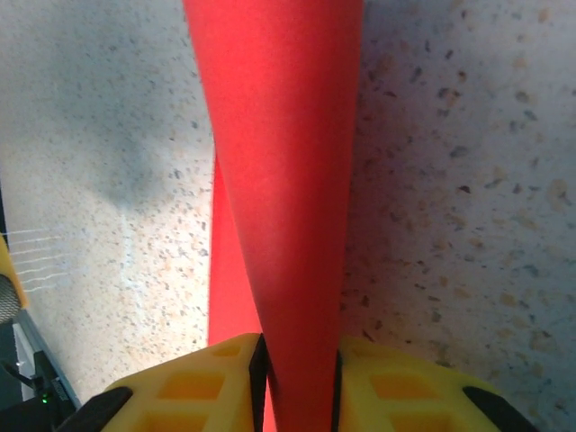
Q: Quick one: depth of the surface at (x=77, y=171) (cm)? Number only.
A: 26.2
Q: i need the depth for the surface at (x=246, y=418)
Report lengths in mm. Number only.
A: 65
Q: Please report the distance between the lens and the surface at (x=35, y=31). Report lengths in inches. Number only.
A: 11.5
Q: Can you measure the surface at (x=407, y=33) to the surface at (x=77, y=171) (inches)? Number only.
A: 10.2
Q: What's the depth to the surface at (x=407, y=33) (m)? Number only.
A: 0.081
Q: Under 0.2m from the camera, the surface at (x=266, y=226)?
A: yes
